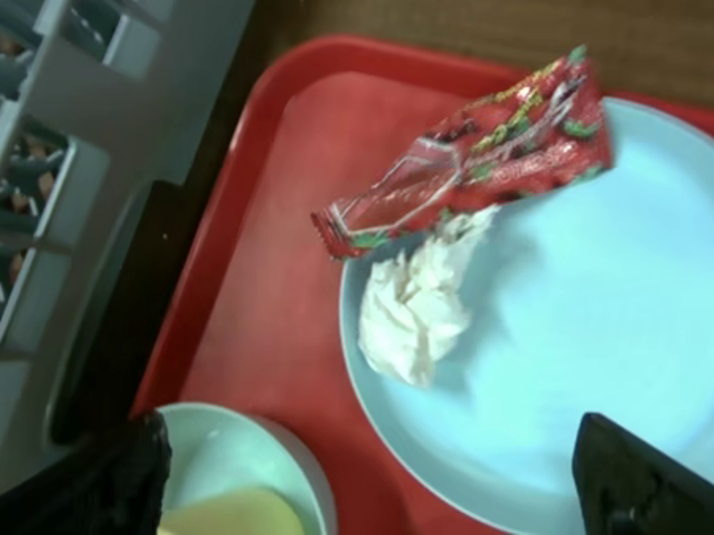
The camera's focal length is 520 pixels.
If a perception system reported the red foil wrapper's side relative to the gripper in the camera view with left and right swapped by a bug, which side would it report, right or left? -> Left.
When adding a border on one side to centre the red foil wrapper, which side gets the border, right or left? -> Right.
